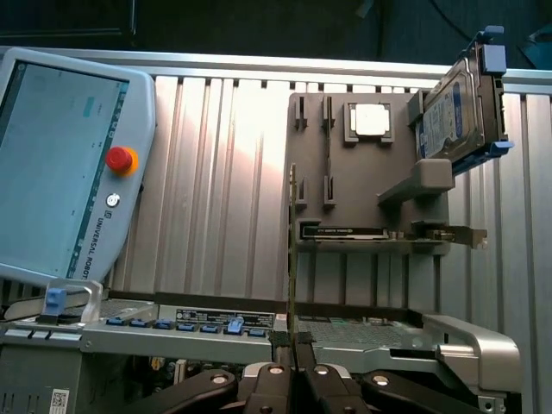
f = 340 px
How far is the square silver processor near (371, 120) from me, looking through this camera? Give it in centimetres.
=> Roughly 44.2 centimetres from the viewpoint.
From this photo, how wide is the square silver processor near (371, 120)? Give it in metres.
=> Something like 0.051 metres.
